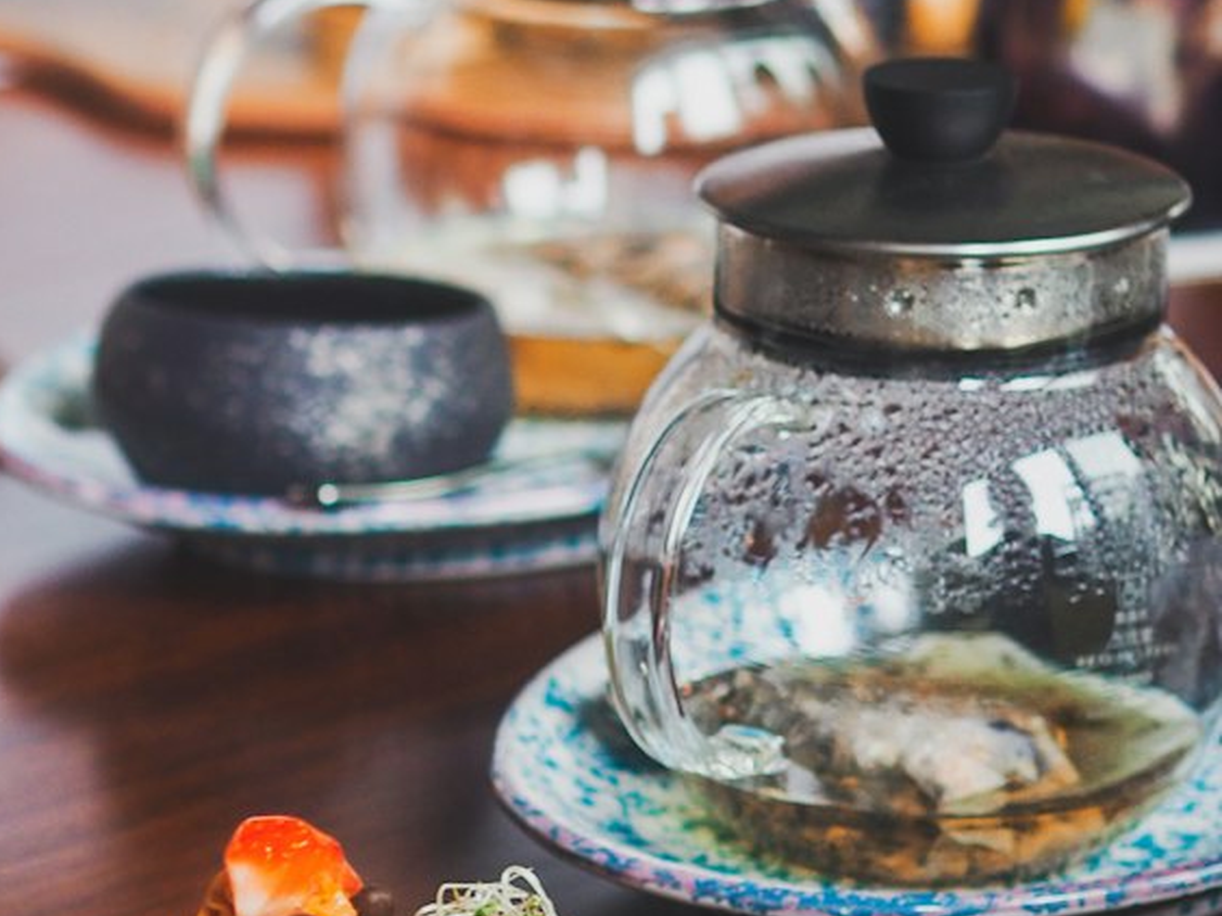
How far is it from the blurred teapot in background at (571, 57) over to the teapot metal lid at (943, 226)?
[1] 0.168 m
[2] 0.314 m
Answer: [2] 0.314 m
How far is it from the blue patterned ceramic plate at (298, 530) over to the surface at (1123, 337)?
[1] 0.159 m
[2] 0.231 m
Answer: [2] 0.231 m
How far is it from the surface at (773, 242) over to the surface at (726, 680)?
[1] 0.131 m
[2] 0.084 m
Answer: [2] 0.084 m
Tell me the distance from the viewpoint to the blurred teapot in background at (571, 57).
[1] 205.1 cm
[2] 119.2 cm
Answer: [2] 119.2 cm
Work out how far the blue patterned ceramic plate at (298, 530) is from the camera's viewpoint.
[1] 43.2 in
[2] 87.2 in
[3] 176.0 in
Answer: [1] 43.2 in
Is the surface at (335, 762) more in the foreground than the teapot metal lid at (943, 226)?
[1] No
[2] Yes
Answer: [1] No
